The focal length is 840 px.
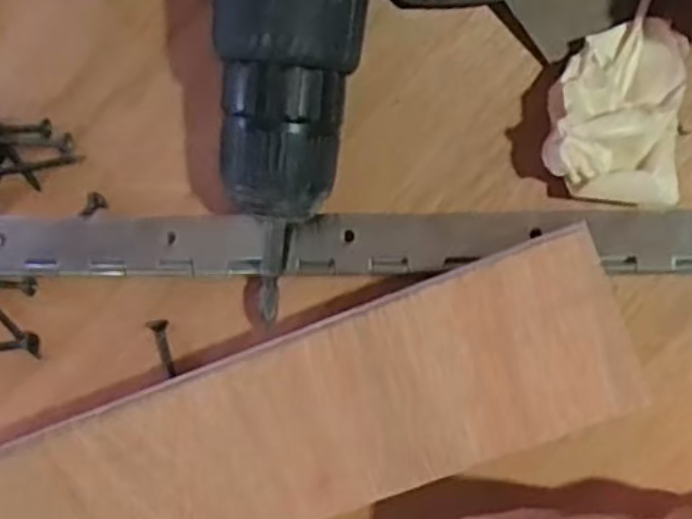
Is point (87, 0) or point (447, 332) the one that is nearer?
point (447, 332)

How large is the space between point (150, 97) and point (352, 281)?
101mm

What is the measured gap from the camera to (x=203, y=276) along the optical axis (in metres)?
0.30

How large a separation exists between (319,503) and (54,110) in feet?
0.57

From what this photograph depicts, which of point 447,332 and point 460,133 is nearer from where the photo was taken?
point 447,332

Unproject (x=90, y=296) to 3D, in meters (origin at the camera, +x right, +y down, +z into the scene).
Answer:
(-0.093, 0.014, 0.309)

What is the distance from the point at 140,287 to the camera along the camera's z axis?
1.008 feet

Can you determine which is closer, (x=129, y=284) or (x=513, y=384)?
(x=513, y=384)

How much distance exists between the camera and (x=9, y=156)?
31.7 centimetres

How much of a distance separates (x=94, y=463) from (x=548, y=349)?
0.507 ft

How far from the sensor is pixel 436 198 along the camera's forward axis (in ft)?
0.97

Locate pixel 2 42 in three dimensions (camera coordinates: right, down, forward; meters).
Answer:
(-0.129, -0.081, 0.324)

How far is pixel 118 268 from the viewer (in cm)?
30.6

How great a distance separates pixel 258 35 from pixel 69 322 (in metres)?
0.13

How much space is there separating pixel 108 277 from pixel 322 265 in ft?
0.26

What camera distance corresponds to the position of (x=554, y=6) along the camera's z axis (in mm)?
285

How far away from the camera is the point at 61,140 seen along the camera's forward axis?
1.039 feet

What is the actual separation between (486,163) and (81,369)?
0.17 metres

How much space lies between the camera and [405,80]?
0.30 meters

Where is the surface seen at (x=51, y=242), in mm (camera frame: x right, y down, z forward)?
(-107, -6, 309)

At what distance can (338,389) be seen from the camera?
0.27 metres
